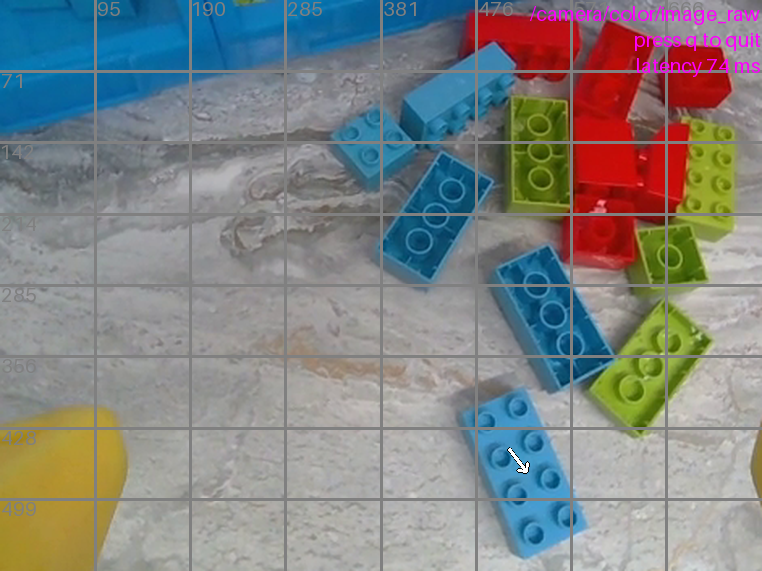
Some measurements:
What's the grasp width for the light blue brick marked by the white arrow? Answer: 3.3 cm
